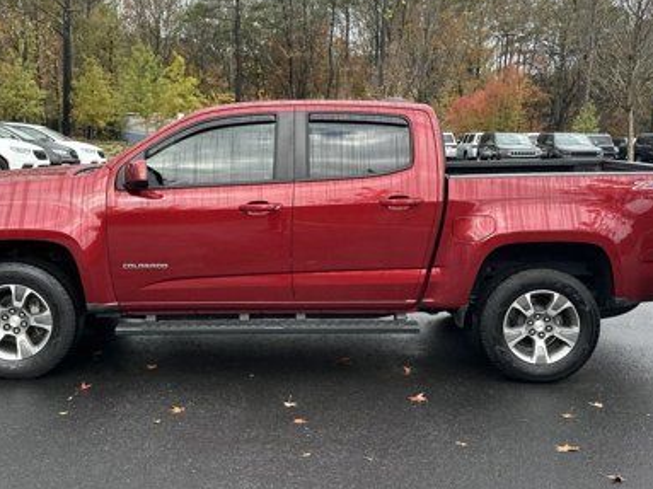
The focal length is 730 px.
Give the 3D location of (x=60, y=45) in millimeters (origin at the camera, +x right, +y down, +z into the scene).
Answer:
(-17309, -12979, 46214)

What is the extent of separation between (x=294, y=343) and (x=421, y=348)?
41.8 inches

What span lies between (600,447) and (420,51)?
25.3 meters

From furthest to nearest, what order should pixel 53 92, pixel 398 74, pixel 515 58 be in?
pixel 515 58 → pixel 53 92 → pixel 398 74

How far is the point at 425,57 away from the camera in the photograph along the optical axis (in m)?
28.7

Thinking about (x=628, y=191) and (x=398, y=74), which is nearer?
(x=628, y=191)

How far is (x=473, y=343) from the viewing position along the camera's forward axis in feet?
19.7

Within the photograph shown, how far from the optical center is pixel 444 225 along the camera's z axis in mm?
5039

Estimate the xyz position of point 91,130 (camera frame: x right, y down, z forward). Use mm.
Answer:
(-14630, -7101, 44404)

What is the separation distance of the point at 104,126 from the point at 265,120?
3985 centimetres

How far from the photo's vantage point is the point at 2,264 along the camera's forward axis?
16.3 ft

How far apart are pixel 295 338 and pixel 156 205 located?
201cm

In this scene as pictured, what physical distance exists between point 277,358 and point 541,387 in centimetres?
196

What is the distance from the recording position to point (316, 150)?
504 cm

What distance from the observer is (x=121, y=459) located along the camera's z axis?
3927mm

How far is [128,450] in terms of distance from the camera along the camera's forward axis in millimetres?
4029

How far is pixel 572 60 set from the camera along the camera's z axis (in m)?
54.2

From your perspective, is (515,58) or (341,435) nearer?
(341,435)

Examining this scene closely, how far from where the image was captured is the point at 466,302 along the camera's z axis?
16.9 ft

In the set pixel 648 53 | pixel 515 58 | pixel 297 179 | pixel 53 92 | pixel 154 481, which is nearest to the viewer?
pixel 154 481

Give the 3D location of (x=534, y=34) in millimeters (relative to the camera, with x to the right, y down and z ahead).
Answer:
(15544, -15716, 54664)

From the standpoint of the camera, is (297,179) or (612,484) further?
(297,179)

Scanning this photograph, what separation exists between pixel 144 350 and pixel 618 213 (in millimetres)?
3717
